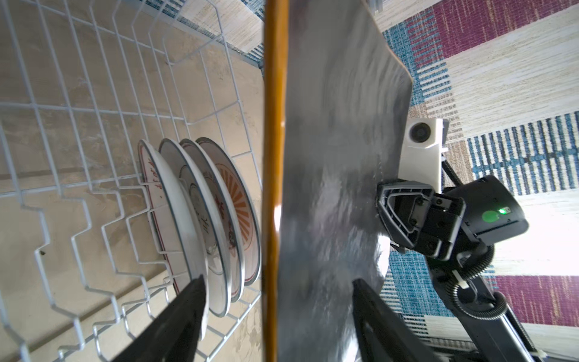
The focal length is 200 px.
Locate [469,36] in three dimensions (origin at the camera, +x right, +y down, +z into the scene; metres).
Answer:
(0.473, -0.318, 0.498)

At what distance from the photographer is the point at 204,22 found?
485mm

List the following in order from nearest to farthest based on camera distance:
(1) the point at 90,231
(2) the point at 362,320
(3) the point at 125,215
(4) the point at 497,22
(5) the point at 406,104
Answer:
(2) the point at 362,320 → (5) the point at 406,104 → (1) the point at 90,231 → (3) the point at 125,215 → (4) the point at 497,22

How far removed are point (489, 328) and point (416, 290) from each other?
434 millimetres

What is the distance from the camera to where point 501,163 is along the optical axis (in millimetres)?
509

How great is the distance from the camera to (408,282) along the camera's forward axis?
0.659 metres

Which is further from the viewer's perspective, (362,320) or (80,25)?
(80,25)

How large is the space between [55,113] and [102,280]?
189 mm

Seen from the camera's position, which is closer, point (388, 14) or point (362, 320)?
point (362, 320)

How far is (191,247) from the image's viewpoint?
14.5cm

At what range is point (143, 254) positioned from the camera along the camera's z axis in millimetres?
281

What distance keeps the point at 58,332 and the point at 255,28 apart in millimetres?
661

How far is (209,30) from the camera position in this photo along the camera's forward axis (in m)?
0.510

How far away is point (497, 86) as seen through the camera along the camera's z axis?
490 millimetres

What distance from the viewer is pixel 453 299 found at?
27.1 cm

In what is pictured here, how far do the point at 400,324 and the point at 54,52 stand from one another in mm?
397

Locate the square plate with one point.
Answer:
(270, 157)

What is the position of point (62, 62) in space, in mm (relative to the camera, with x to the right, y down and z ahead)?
(-266, -130, 249)
